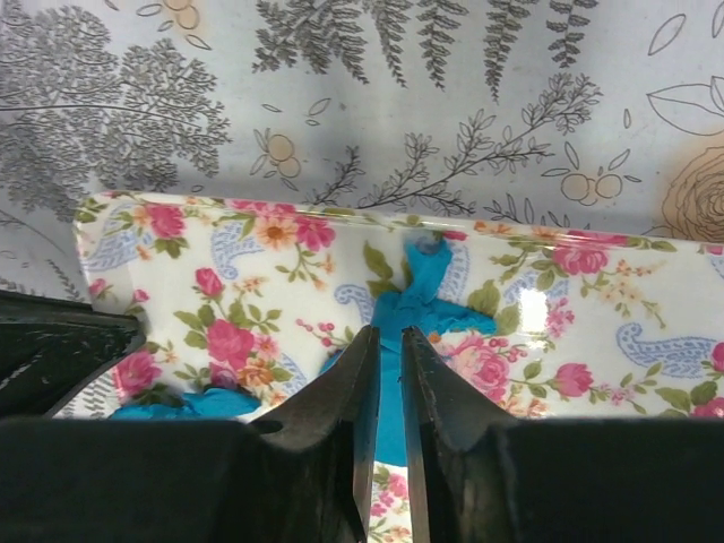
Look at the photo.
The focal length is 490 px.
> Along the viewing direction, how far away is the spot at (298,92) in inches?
It's roughly 7 inches from the lens.
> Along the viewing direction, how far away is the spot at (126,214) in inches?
It's roughly 8 inches from the lens.
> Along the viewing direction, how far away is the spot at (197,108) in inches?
It's roughly 7 inches from the lens.
